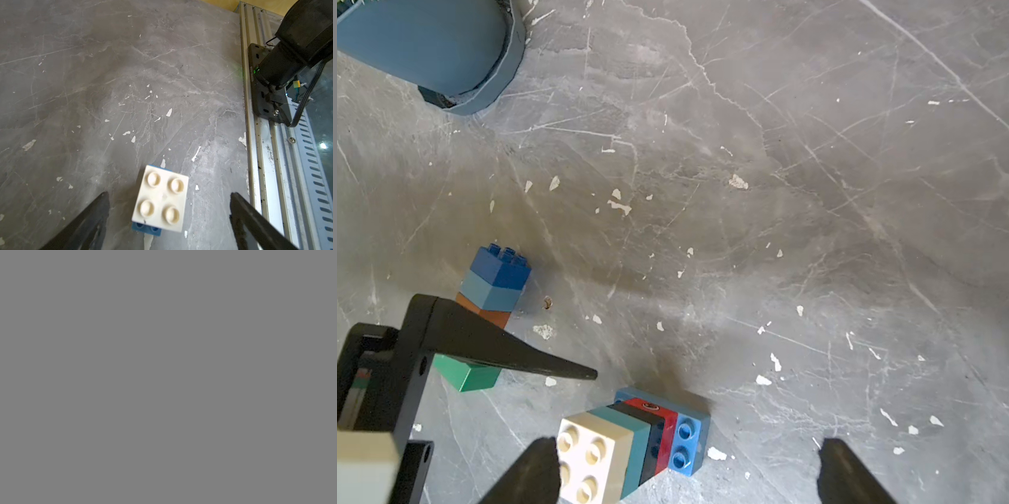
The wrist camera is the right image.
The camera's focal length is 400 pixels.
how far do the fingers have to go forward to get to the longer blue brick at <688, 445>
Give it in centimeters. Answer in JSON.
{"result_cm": 10.7}
